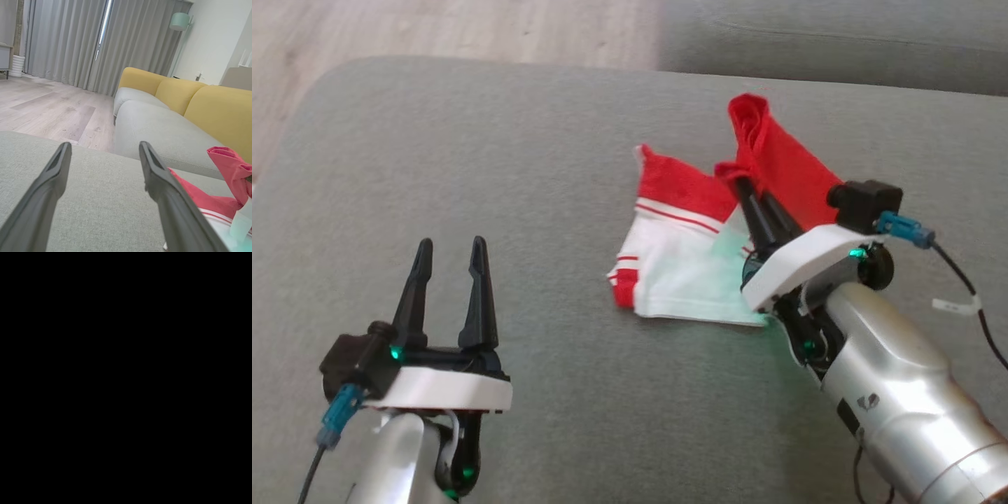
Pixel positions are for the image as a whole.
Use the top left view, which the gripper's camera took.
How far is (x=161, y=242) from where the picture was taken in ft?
0.730

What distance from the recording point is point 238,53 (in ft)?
5.849

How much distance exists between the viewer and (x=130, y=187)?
318mm

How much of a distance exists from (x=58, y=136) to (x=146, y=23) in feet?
10.131

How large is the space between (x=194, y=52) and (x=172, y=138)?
2359 mm

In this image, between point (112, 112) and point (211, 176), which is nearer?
point (211, 176)

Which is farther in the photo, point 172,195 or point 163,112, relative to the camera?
point 163,112

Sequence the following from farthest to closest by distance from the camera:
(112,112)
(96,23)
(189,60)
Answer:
(96,23) > (189,60) > (112,112)

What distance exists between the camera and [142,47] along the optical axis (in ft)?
11.440

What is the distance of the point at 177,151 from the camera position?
68.0 cm

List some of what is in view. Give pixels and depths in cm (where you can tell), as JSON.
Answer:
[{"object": "yellow sofa backrest", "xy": [247, 119], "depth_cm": 97.3}, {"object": "garment", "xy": [233, 172]}]

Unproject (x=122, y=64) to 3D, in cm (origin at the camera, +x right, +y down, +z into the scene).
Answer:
(-8.3, -124.8, 354.7)

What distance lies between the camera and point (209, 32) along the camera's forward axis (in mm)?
2394

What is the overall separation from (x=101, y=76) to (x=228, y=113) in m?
2.863

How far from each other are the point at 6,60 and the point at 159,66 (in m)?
2.755

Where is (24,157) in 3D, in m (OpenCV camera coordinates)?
(-0.198, 0.061, 0.310)

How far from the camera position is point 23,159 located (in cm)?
29.9

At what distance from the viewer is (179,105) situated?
6.008ft
